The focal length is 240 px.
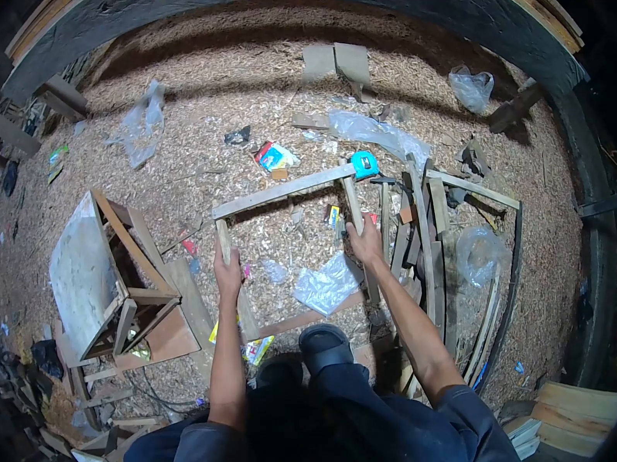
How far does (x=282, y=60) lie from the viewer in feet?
2.104

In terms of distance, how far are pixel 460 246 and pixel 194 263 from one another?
25.88 inches

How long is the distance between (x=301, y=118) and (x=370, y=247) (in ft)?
1.412

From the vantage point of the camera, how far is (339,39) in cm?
61.3

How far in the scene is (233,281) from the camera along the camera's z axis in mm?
492

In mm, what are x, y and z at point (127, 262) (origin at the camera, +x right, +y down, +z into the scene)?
(-564, 98, 584)

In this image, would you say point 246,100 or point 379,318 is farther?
point 246,100

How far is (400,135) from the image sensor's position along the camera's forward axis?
68.1 cm

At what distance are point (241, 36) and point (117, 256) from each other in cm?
86.0

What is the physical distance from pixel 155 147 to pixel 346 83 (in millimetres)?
648

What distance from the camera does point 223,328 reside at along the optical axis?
419 millimetres

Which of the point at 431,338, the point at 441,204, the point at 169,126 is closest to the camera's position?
the point at 431,338

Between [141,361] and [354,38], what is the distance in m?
1.266

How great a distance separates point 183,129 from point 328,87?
1.556ft

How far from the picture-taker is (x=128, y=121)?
2.112 ft

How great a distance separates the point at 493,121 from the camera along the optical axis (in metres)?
0.626

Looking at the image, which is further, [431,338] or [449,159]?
[449,159]

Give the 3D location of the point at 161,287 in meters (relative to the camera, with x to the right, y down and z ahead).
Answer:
(-0.346, 0.133, 0.476)

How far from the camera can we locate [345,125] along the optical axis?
673 millimetres

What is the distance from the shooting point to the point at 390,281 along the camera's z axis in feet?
1.435

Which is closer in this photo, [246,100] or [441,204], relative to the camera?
[441,204]

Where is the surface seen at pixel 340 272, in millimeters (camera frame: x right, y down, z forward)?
(82, 105, 604)

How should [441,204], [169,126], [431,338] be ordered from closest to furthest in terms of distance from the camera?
[431,338] → [441,204] → [169,126]
